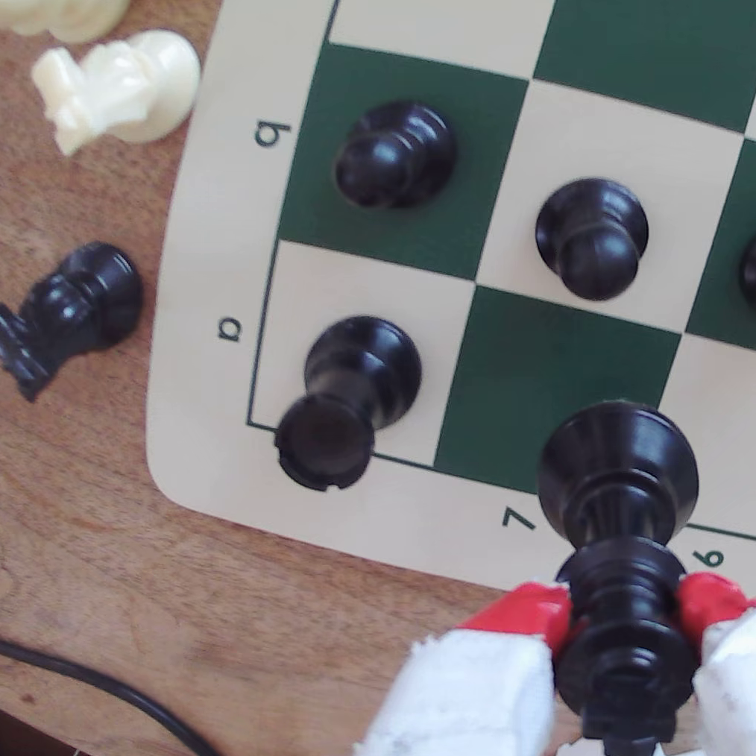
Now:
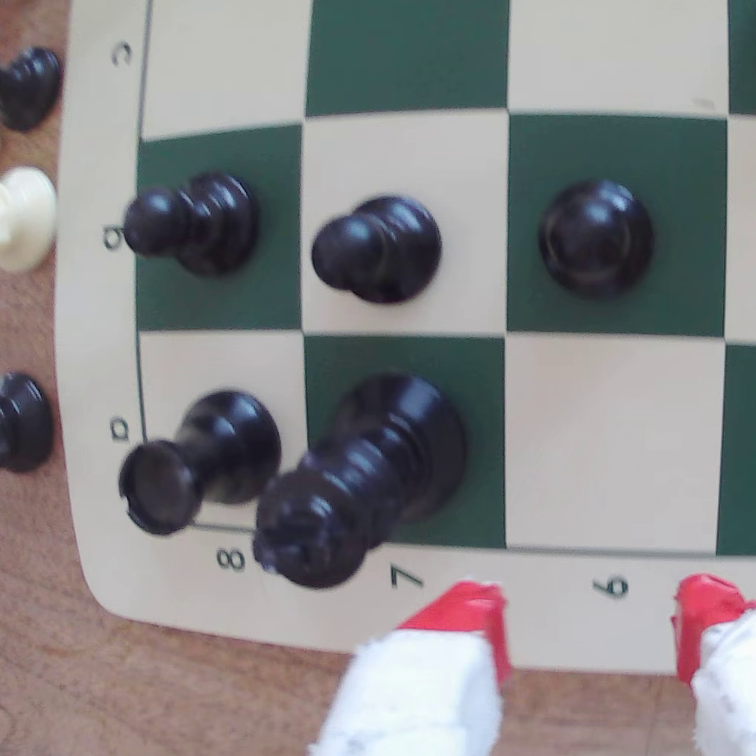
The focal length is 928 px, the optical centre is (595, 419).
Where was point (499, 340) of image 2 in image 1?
[676, 336]
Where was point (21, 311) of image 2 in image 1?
[126, 181]
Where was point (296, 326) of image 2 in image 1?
[470, 276]
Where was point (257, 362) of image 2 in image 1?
[416, 299]
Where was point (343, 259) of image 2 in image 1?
[598, 277]
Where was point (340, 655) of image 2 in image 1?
[426, 575]
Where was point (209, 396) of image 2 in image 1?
[353, 321]
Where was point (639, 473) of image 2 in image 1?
out of view
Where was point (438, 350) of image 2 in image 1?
[614, 331]
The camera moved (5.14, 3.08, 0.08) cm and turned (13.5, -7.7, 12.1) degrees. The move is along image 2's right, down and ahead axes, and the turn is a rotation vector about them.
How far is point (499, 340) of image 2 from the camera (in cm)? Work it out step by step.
In image 1: (676, 336)
Lens distortion: small
Without the rotation = (676, 336) rotated by (-13.5, 7.7, -12.1) degrees = (808, 526)
Disparity in x = 808 - 499 = 309 px
Pixels from centre = 808 - 595 = 213 px
Depth = (focal length * move right - pixels from centre * move ahead) / disparity = (928 * 5.14 - 213 * 0.08) / 309 = (4769.92 - 17.04) / 309 = 4752.88 / 309 = 15.4 cm
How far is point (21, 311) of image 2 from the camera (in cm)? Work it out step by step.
In image 1: (126, 181)
Lens distortion: too large to triangulate
Depth: about 15.6 cm
